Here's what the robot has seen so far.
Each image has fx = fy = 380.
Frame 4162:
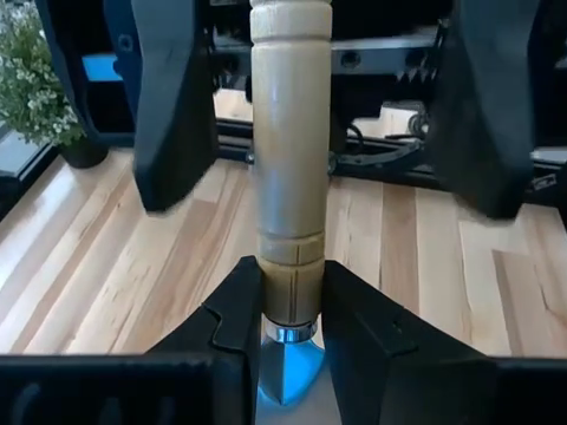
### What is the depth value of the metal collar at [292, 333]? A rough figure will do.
97mm

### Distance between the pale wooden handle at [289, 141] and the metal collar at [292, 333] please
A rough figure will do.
49mm

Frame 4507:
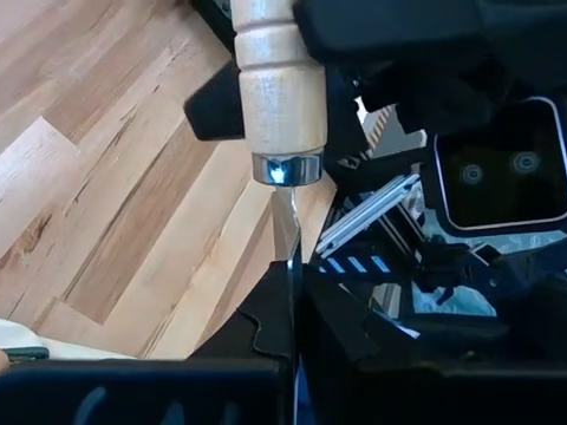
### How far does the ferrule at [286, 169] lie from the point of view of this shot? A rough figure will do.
81mm

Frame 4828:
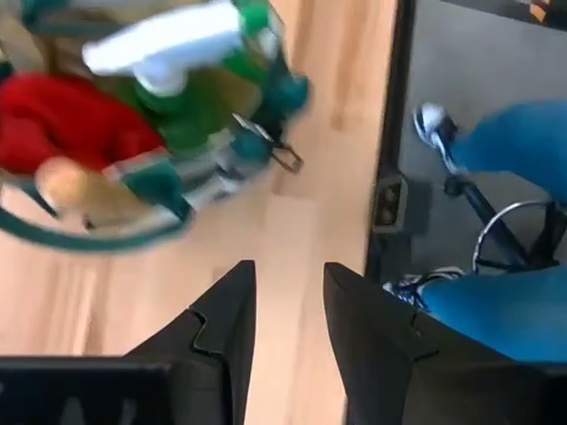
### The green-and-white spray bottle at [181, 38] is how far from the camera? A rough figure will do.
175mm

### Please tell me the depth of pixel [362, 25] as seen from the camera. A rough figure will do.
379mm

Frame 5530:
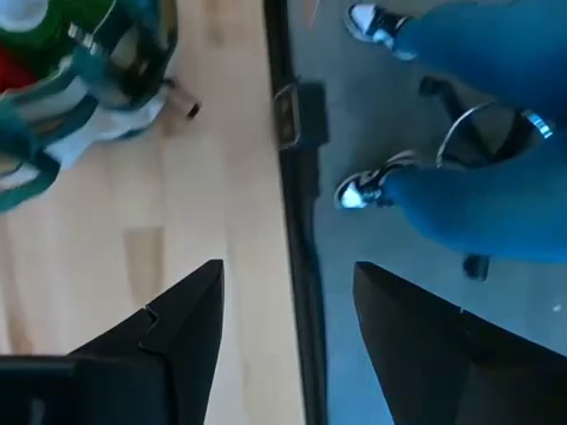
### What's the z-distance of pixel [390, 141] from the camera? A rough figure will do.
1325mm

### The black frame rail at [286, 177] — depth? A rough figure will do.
330mm

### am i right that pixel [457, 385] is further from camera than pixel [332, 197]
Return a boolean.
False

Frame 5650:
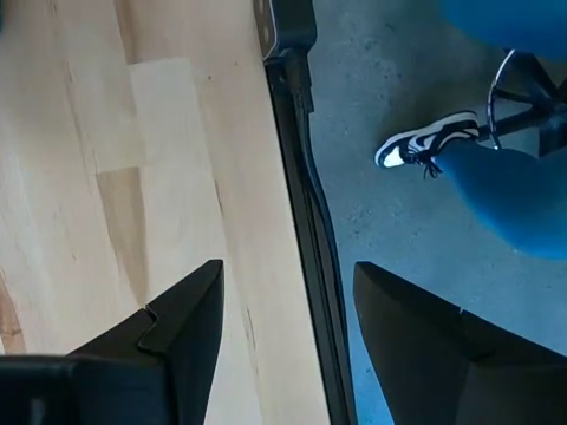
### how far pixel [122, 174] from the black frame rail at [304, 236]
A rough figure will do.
141mm

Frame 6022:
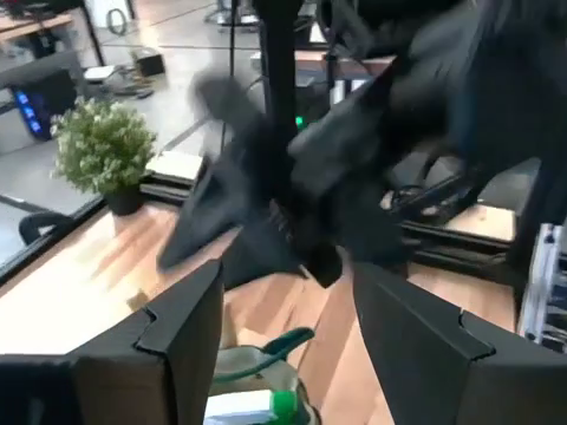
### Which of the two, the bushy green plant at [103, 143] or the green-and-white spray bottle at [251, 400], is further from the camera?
The bushy green plant

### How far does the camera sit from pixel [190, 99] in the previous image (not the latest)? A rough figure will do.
269mm

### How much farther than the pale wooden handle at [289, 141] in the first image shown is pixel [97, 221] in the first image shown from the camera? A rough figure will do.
413mm

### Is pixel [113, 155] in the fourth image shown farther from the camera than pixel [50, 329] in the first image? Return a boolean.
False

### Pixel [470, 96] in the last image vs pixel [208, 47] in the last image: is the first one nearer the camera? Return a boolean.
True

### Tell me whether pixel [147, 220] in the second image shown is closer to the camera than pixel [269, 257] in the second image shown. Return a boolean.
True

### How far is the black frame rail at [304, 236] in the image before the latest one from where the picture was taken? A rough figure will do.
291mm

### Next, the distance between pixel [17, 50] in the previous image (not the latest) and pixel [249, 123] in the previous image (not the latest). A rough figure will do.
168mm

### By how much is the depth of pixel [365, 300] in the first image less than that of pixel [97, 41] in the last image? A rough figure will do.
3715mm

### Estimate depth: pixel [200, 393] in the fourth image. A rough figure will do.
79mm

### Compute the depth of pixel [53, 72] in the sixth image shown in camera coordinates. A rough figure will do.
3012mm

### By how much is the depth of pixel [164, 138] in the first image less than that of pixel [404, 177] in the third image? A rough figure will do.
241mm

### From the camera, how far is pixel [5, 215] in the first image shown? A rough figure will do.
491mm

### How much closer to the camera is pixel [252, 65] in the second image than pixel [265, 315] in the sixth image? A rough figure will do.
455mm

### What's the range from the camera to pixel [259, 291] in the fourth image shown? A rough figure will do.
327mm

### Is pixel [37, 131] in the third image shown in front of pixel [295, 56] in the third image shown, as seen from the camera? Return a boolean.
True

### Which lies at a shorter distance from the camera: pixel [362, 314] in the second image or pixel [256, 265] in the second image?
Pixel [362, 314] in the second image

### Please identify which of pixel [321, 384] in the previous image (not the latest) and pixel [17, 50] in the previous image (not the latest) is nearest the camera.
Pixel [17, 50] in the previous image (not the latest)

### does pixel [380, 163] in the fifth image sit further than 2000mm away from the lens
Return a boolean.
False

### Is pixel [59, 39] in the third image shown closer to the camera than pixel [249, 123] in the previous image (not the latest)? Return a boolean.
True

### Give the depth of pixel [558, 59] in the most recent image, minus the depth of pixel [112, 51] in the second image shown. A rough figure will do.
-143mm

